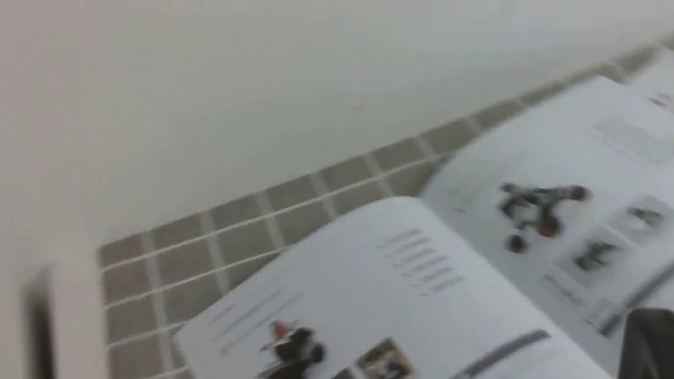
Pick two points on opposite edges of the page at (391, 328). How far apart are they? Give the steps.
Real span: about 26.2 cm
Edges: (184, 328), (557, 328)
Span in the image = 557 - 184 = 373 px
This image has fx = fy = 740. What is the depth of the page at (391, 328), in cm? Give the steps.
Distance from the camera = focal length * real span / span in the image = 740 * 26.2 / 373 = 52.0 cm
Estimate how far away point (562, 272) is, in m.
0.52
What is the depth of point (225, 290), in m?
0.56
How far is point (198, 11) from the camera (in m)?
0.50
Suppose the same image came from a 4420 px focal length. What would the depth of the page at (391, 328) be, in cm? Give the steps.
Distance from the camera = focal length * real span / span in the image = 4420 * 26.2 / 373 = 310.5 cm
